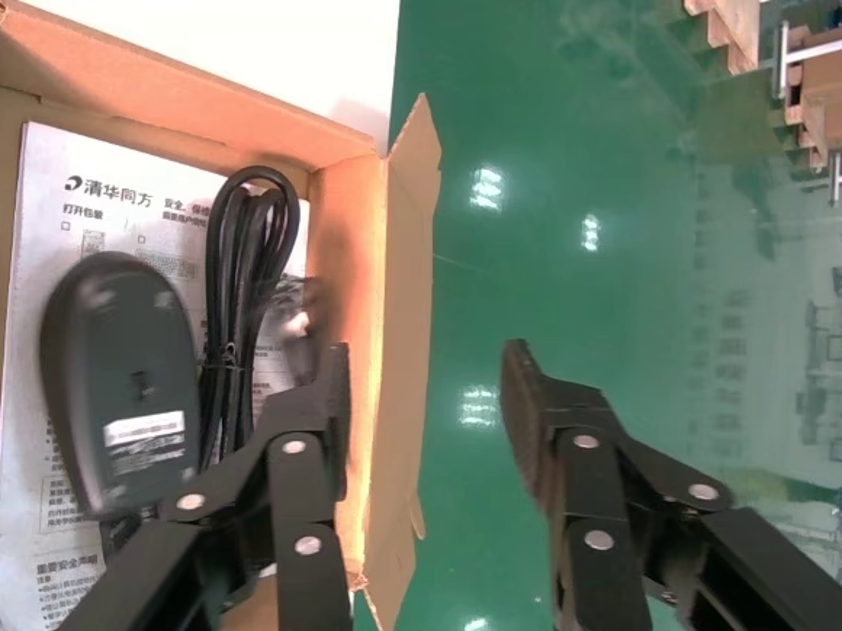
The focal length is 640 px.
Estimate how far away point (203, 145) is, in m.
0.312
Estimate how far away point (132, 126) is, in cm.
28.6
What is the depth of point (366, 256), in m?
0.347
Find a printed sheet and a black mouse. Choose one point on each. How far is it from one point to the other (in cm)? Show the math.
Printed sheet: pixel (60, 190), depth: about 26.6 cm
Black mouse: pixel (119, 376), depth: about 26.4 cm
Offset across the image: about 8.3 cm
Depth offset = 26.6 - 26.4 = 0.2 cm
Straight-line distance = sqrt(offset across the image^2 + depth offset^2) = sqrt(8.3^2 + 0.2^2) = 8.3 cm
